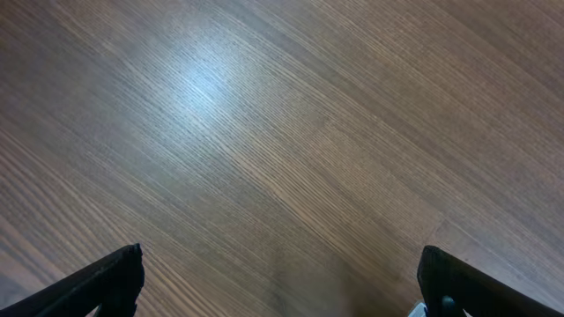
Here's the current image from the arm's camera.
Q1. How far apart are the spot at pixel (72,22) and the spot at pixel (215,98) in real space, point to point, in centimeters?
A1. It comes to 17.3 cm.

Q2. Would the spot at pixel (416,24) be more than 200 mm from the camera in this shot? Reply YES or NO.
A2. YES

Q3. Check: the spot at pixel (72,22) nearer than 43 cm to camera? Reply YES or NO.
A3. YES

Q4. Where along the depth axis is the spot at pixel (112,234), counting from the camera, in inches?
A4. About 11.4 in.

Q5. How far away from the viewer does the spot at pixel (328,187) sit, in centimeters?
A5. Roughly 30.3 cm.

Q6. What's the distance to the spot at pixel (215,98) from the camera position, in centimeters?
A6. Somewhere near 30.3 cm.

